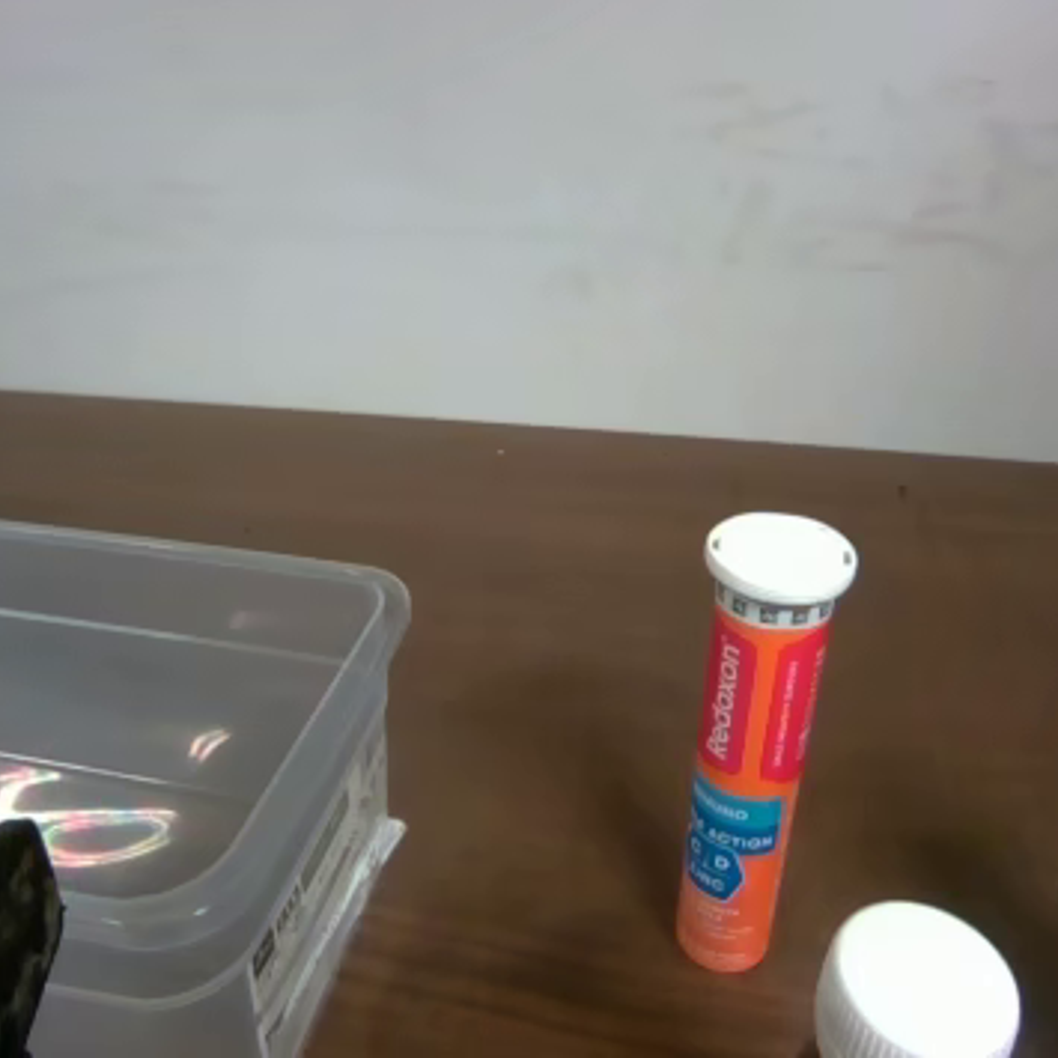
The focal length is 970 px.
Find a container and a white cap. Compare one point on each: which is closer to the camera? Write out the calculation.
Container: at (779, 561), depth ~ 22.0 cm
White cap: at (919, 996), depth ~ 14.9 cm
Comparison: 14.9 < 22.0
Closer to the camera: white cap
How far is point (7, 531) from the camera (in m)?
0.30
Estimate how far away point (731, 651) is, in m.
0.23
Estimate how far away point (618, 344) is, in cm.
58.9
